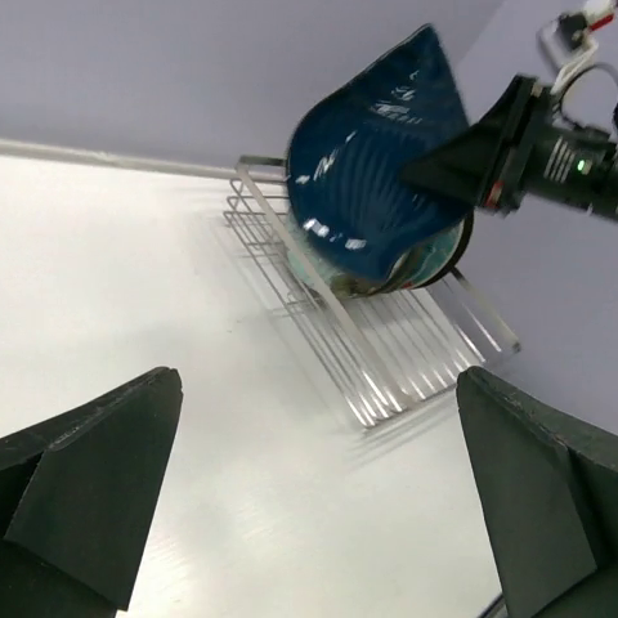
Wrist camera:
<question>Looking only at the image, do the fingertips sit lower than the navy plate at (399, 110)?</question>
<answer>yes</answer>
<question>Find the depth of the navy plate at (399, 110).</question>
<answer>0.394 meters</answer>
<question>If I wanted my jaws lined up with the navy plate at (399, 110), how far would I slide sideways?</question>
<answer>0.055 meters right</answer>
